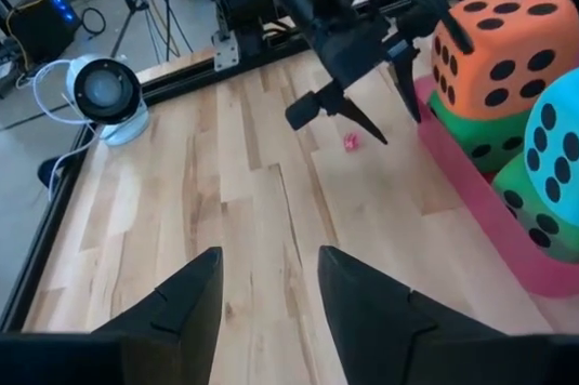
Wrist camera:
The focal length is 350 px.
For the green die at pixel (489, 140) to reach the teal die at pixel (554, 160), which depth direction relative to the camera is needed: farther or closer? Closer
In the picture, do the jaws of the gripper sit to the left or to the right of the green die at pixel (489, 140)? Left
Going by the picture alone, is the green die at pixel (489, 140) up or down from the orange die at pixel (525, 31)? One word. Down
